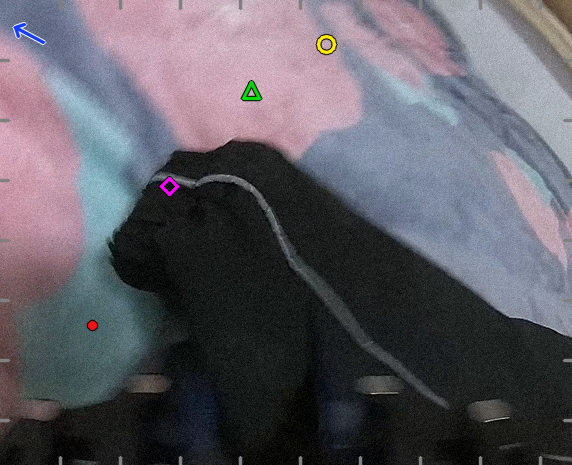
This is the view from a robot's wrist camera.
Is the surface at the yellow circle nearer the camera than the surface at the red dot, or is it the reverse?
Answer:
the surface at the red dot
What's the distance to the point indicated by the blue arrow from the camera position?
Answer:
about 14.4 centimetres
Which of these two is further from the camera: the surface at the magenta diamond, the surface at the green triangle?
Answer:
the surface at the green triangle
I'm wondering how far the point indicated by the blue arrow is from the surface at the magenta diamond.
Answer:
about 14.3 centimetres
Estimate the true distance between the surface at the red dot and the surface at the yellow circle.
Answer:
about 36.5 centimetres
